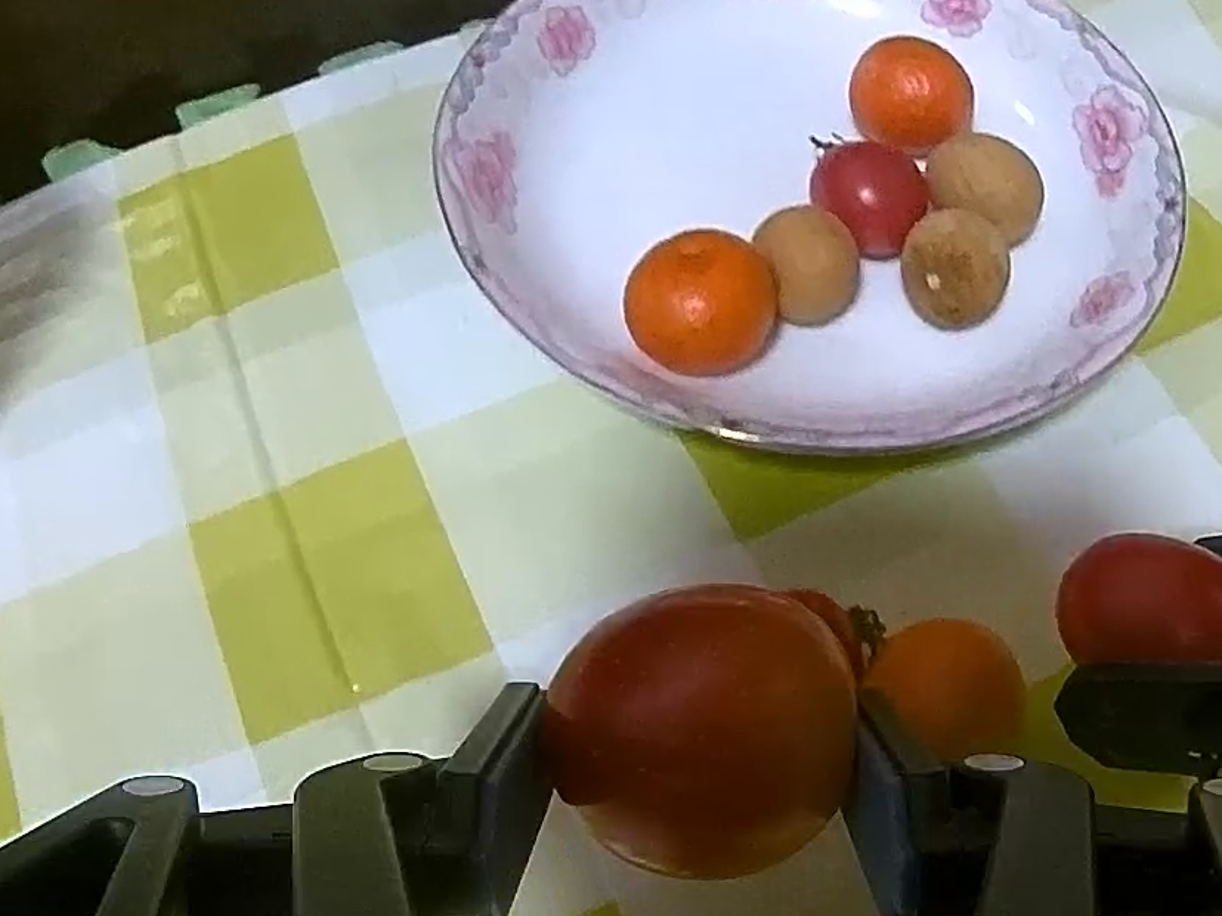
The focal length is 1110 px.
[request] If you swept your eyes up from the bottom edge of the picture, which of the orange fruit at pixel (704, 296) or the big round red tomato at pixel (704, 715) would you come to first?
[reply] the big round red tomato
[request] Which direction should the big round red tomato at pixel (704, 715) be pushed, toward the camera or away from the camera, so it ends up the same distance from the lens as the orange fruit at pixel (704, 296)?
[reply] away from the camera
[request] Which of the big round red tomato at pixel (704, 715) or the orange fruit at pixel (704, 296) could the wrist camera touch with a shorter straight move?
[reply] the big round red tomato
